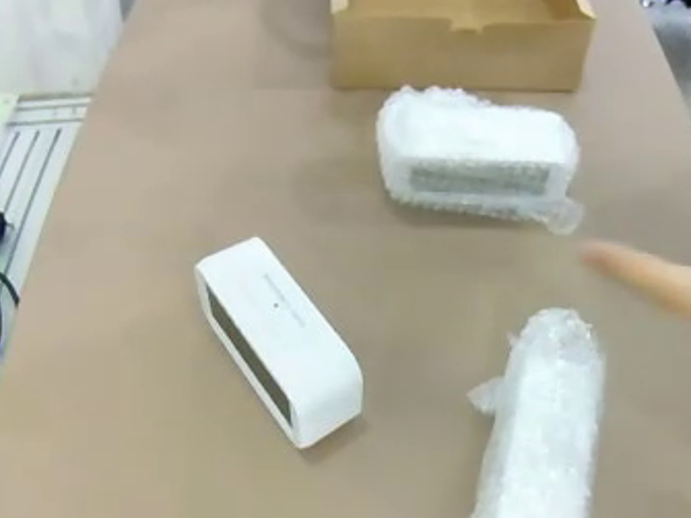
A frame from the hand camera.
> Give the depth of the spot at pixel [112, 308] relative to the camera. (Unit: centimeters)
56.1 cm
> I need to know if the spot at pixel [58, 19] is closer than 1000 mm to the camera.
No
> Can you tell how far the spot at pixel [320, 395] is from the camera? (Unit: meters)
0.437 m
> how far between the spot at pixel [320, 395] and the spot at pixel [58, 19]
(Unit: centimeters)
167.8 cm
